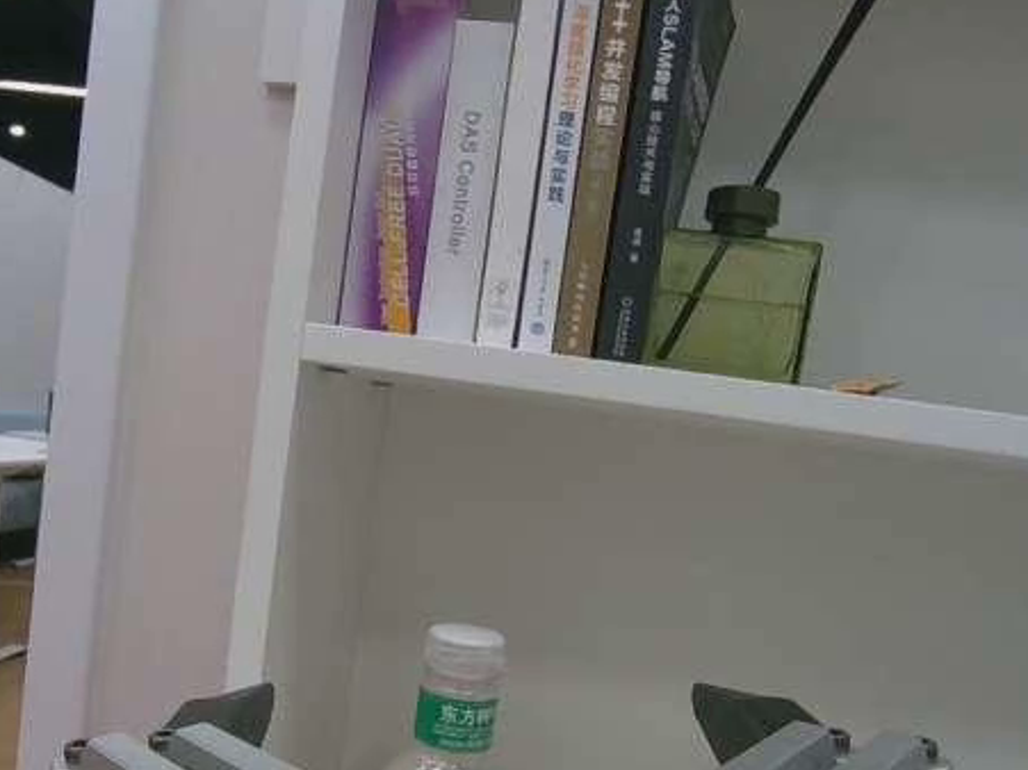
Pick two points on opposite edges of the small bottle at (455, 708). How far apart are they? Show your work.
True span ≈ 4.0 cm
Edges: (417, 696), (493, 720)
Span in the image = √((493 - 417)² + (720 - 696)²) = 80 px
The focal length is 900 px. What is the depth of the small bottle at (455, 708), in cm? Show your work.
Depth = focal length · true span / span in the image = 900 · 4.0 / 80 = 45.0 cm
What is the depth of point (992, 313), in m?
0.601
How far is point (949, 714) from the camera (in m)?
0.624
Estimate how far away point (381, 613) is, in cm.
66.5
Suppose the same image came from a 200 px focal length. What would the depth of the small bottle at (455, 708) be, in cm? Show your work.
Depth = focal length · true span / span in the image = 200 · 4.0 / 80 = 10.0 cm
